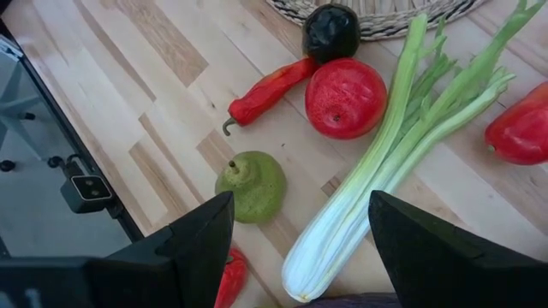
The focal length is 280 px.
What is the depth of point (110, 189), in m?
0.41
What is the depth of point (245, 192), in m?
0.28
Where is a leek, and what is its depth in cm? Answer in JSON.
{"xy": [423, 118], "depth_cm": 26.6}
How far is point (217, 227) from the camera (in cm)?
8.6
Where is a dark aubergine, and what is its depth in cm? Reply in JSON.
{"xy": [331, 24], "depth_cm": 28.3}
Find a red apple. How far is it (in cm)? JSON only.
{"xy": [345, 97], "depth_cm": 25.3}
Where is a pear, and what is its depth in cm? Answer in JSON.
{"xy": [252, 176], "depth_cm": 26.8}
